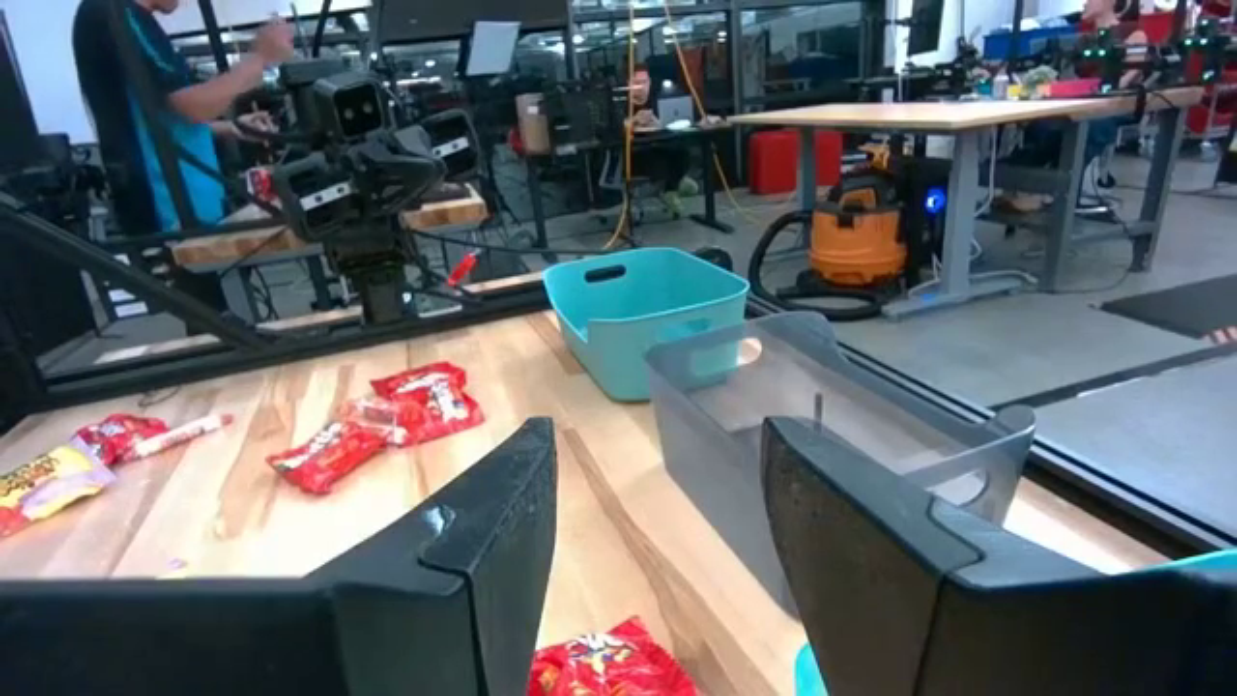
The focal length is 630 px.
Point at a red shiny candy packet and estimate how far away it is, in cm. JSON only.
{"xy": [341, 447], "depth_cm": 47.0}
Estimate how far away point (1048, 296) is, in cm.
283.8
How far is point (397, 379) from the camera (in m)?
0.55
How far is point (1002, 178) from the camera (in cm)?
285.6
